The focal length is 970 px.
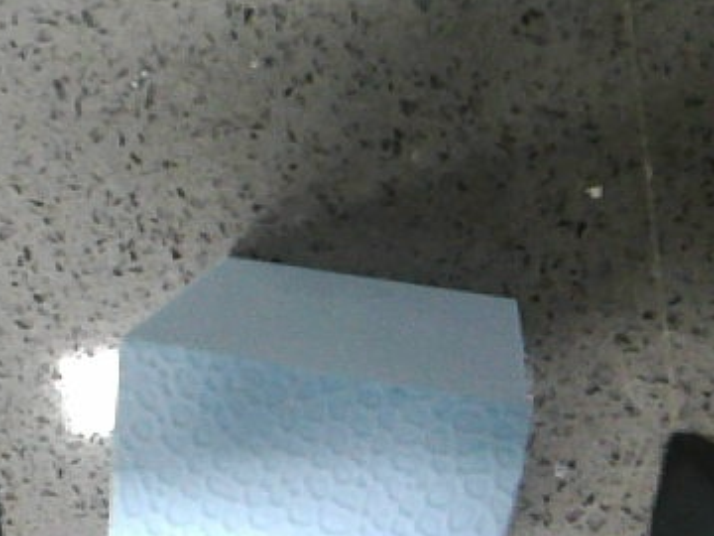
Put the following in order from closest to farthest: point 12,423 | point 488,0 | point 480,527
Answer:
point 480,527 → point 488,0 → point 12,423

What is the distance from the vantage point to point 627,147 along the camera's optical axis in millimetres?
185

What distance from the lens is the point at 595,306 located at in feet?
0.628

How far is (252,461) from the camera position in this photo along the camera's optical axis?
5.54 inches

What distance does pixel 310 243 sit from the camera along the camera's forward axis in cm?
19.6

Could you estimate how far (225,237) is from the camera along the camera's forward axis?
0.198 meters

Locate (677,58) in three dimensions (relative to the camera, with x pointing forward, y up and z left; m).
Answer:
(0.181, 0.038, -0.059)

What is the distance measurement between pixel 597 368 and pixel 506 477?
0.209ft

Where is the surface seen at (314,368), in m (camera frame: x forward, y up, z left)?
(0.138, -0.014, 0.006)

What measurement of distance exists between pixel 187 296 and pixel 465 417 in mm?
55

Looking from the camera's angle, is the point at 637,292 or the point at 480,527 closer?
the point at 480,527

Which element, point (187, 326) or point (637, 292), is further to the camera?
point (637, 292)

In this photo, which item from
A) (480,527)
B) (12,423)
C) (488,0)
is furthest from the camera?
(12,423)

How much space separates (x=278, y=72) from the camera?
19.0 centimetres

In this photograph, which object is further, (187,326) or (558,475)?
(558,475)

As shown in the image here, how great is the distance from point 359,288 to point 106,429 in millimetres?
67

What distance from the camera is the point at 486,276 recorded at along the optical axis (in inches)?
7.59

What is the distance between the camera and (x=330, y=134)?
19.1 centimetres

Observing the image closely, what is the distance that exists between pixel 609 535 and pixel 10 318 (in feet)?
0.432

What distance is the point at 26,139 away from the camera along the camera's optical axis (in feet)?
0.652

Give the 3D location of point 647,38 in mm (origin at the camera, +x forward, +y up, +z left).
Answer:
(181, 42, -53)

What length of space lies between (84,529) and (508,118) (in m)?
0.126
